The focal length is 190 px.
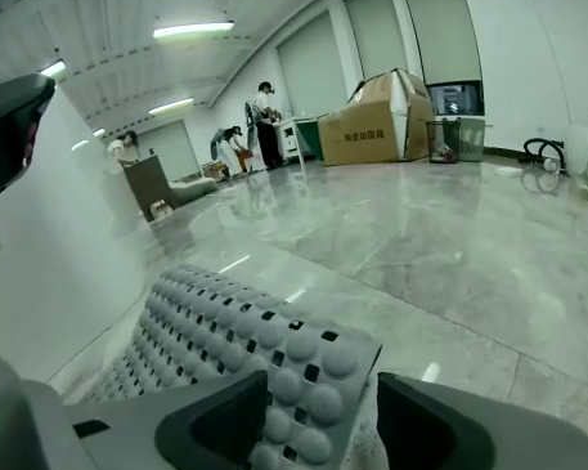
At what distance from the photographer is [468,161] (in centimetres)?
109.3

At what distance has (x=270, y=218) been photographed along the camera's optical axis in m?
0.63

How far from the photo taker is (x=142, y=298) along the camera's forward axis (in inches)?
15.12

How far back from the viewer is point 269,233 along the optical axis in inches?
19.74

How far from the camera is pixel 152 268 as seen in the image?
55.4 centimetres

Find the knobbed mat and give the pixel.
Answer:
(294,381)

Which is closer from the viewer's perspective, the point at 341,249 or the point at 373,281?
the point at 373,281

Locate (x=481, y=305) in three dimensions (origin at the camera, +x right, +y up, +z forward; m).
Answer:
(0.199, -0.066, 0.139)

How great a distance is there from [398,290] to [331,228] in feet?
0.80

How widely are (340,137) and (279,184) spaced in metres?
0.71

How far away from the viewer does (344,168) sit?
1.49 m

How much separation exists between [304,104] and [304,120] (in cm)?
64.5

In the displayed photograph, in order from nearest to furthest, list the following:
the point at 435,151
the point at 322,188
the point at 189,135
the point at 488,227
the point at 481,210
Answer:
the point at 488,227, the point at 481,210, the point at 322,188, the point at 435,151, the point at 189,135

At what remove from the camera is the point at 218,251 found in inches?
19.40

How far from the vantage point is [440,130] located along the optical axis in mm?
1048

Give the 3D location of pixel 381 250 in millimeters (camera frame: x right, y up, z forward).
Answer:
(141, -22, 292)

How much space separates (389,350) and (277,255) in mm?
270
